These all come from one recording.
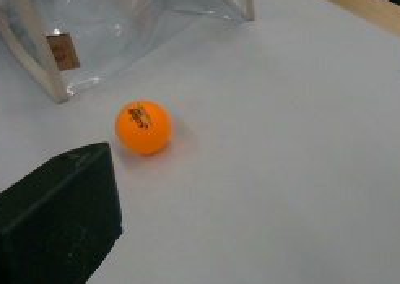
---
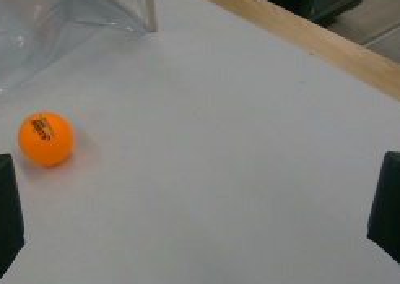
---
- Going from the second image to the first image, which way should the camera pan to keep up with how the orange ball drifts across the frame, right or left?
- right
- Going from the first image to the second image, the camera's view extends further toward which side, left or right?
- right
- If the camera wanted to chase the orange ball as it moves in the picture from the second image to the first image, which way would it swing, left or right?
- right
